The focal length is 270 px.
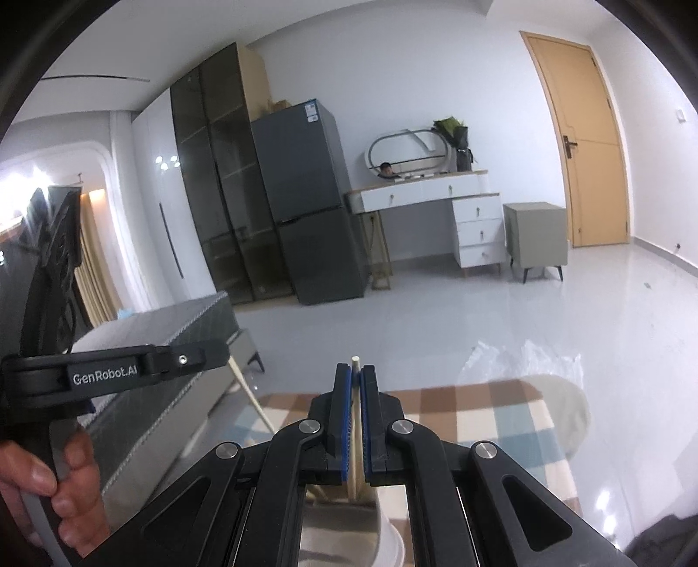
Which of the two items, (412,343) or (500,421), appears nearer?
(500,421)

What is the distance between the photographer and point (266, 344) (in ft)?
5.037

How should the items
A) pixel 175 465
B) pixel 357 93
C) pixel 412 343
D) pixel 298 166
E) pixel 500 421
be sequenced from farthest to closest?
pixel 357 93 → pixel 298 166 → pixel 412 343 → pixel 175 465 → pixel 500 421

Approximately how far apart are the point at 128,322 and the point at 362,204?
166.8 centimetres

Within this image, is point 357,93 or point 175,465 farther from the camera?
point 357,93

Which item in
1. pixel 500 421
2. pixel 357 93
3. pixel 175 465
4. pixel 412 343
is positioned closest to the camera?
pixel 500 421

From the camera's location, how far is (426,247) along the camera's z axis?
7.150 ft

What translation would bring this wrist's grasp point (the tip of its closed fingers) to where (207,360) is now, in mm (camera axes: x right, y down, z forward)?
(-92, -1, 16)

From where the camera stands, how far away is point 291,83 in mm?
1692

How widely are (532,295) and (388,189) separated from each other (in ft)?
3.571

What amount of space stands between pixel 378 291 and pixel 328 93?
1695 millimetres

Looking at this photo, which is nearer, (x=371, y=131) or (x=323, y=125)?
(x=323, y=125)

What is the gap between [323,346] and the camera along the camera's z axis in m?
1.383

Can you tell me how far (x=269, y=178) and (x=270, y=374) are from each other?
4.026 feet

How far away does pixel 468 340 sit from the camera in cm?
113.4

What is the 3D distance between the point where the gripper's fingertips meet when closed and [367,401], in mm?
36

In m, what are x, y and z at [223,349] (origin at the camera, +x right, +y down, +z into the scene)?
(-0.088, 0.031, 0.162)

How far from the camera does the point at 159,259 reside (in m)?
2.130

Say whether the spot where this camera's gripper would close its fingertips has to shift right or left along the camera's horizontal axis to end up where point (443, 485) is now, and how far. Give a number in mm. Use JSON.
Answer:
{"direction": "right", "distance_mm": 21}

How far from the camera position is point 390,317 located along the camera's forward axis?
1.520 m

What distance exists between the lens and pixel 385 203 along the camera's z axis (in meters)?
1.600

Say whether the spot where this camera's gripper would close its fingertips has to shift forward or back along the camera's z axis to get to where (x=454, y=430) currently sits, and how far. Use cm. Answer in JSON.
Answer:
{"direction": "forward", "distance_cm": 23.3}

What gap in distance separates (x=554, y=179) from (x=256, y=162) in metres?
2.401

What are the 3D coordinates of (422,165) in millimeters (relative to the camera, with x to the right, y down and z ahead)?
(510, -1058, 1826)

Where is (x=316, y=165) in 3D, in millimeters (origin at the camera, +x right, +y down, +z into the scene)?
(-248, -855, 1510)

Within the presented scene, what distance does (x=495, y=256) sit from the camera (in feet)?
5.378

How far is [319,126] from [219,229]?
1125 millimetres
